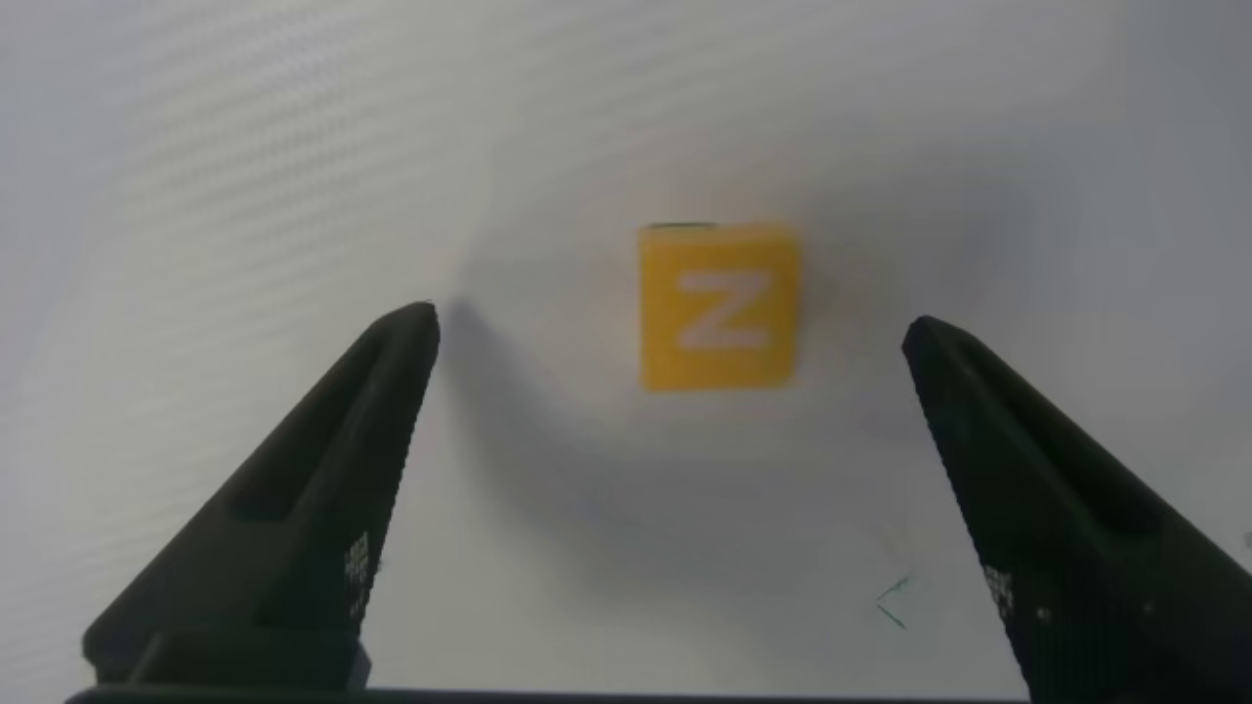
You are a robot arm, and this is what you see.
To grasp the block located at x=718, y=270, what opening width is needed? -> Around 2.8 cm.
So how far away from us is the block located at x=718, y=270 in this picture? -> Around 11.5 cm.
